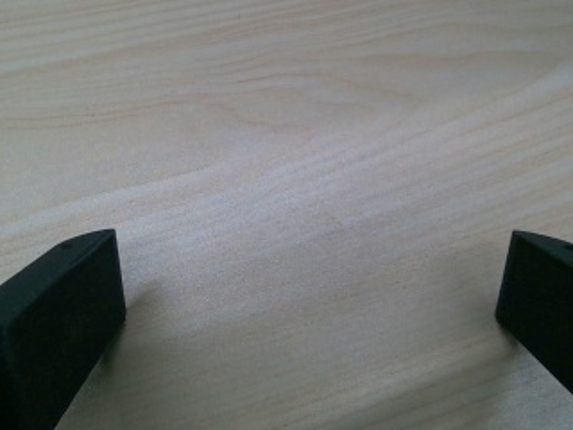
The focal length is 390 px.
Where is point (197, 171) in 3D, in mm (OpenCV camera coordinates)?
(-35, -17, 153)

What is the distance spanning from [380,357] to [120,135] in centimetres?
13.0

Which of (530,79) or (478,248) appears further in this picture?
(530,79)

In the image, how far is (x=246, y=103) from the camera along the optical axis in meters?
0.171

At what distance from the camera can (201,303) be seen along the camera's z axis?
0.424 feet

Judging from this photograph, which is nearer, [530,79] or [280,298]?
[280,298]

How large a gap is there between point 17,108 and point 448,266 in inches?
7.45

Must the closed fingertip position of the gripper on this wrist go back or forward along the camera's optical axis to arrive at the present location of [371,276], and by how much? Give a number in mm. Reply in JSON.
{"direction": "forward", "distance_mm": 24}

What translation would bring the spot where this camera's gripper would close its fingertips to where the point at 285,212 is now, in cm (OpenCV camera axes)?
(-0.7, -0.7, 3.2)

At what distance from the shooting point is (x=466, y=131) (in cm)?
16.9

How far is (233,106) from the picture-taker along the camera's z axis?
0.170 metres

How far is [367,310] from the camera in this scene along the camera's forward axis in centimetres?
13.1

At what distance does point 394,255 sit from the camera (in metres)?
0.141

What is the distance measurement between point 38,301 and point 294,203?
0.099 metres

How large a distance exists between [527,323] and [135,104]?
6.27 inches

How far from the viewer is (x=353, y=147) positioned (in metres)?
0.160

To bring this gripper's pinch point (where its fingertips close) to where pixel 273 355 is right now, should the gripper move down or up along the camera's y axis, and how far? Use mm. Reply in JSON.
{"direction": "down", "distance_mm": 38}

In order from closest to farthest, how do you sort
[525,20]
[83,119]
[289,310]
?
1. [289,310]
2. [83,119]
3. [525,20]

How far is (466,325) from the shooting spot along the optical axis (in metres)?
0.131

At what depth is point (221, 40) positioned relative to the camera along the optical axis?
0.189 meters

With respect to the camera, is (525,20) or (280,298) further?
(525,20)

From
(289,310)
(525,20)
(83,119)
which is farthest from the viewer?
(525,20)

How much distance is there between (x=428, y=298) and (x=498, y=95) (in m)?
0.106

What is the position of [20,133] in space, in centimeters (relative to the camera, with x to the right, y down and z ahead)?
(-11.2, -3.4, 15.8)

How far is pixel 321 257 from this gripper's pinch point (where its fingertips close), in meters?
0.028

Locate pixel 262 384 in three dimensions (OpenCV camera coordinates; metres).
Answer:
(-0.008, 0.052, 0.119)
